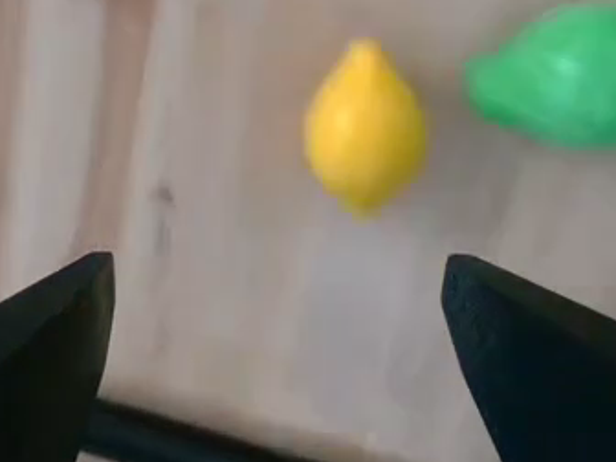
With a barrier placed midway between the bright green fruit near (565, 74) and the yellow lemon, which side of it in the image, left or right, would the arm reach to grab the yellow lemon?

left

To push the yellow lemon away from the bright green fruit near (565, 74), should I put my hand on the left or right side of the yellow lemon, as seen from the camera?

right

